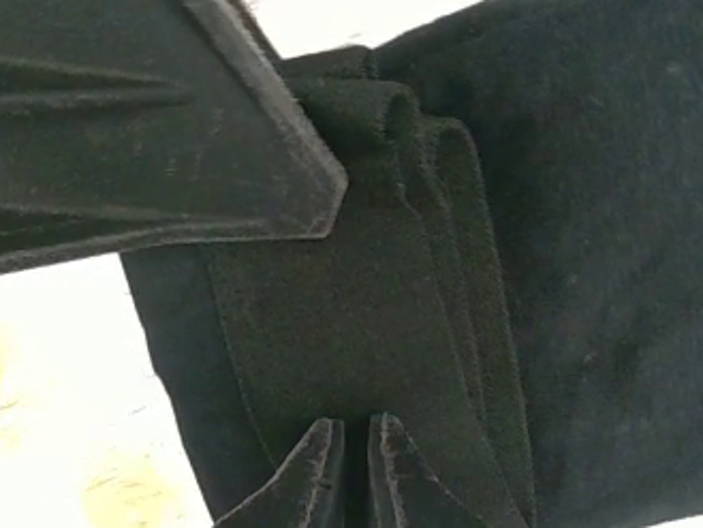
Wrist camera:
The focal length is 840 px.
For this image, determine the depth of point (426, 400).
Answer: About 13.7 cm from the camera.
Less than 20 cm between the lens and point (306, 449)?
Answer: Yes
Range to point (614, 409)?
Answer: Roughly 14.6 cm.
